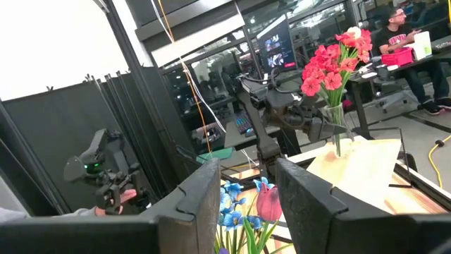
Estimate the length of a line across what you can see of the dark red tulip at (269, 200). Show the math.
Real span ≈ 4.0 cm
Opposite edges: (269, 189), (269, 220)
Apparent span = 220 - 189 = 31 px
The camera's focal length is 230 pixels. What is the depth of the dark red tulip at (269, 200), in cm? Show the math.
Distance from the camera = focal length × real span / apparent span = 230 × 4.0 / 31 = 29.7 cm
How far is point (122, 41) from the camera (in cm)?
81.1
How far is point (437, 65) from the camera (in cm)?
246.4
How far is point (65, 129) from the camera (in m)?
2.182
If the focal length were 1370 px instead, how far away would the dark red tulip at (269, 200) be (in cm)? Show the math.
Distance from the camera = focal length × real span / apparent span = 1370 × 4.0 / 31 = 176.8 cm
